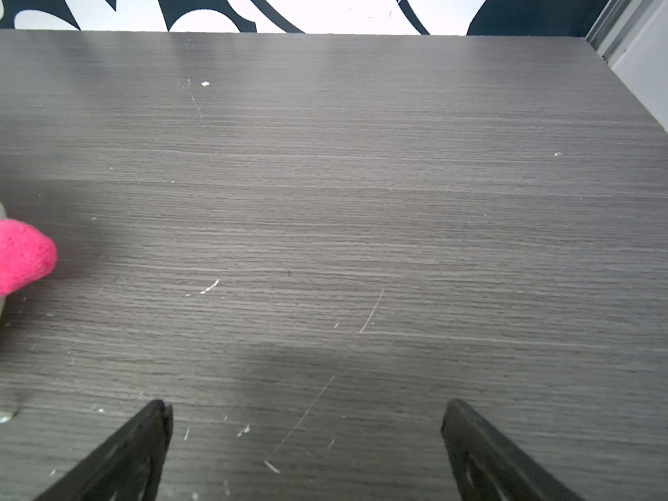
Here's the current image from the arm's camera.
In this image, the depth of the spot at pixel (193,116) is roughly 24.0 centimetres.
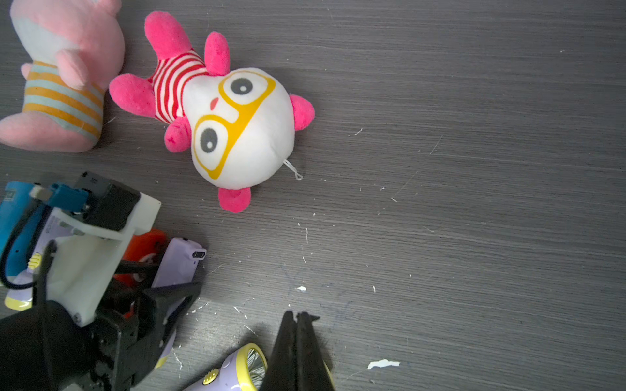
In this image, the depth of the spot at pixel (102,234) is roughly 15.0 centimetres.
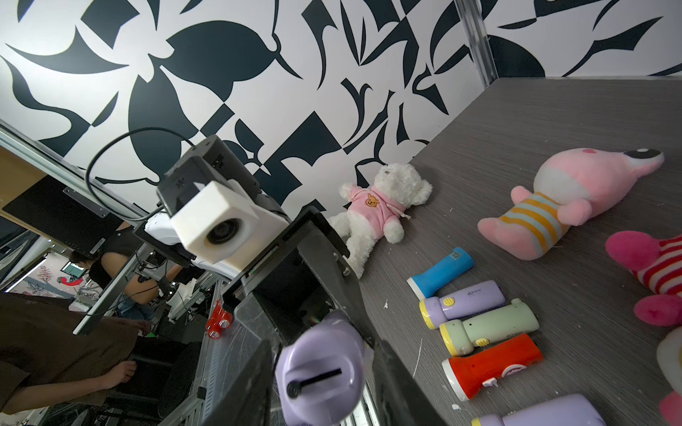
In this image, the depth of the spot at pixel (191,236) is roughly 11.8 centimetres.
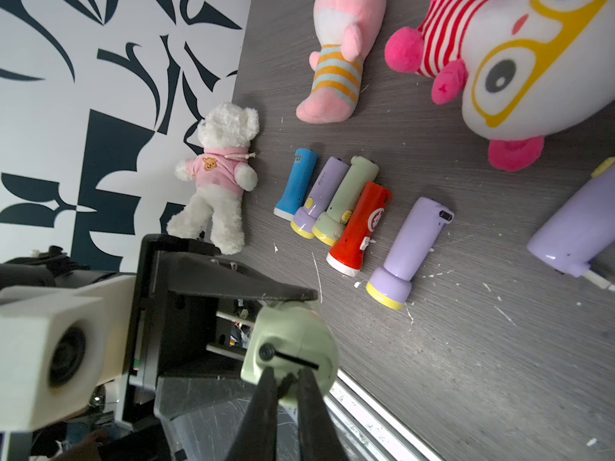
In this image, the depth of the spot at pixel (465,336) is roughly 27.9 centimetres.
